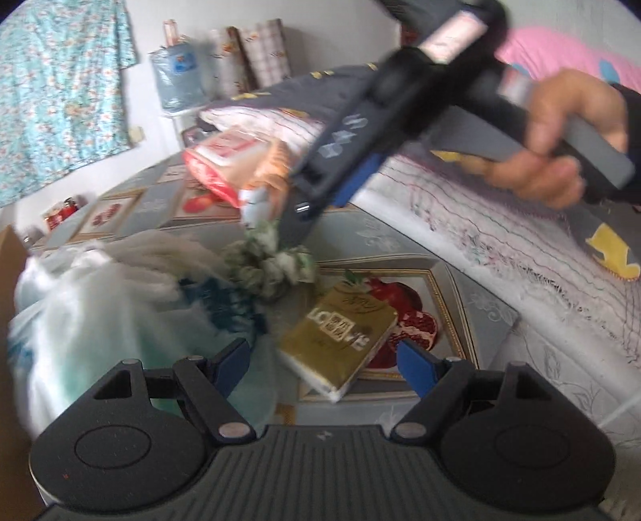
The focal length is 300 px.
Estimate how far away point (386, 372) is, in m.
0.20
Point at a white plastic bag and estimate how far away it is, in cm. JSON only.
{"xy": [94, 306], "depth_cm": 12.6}
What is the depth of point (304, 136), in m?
0.35
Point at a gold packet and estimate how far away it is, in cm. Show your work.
Location: (339, 337)
Edge pixels: (303, 379), (368, 295)
Size in the image = sqrt((368 - 303)**2 + (379 - 295)**2) = 106 px
Physical size ~ 7.6 cm
Depth = focal length * physical size / size in the image = 300 * 7.6 / 106 = 21.5 cm
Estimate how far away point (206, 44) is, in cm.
121.6
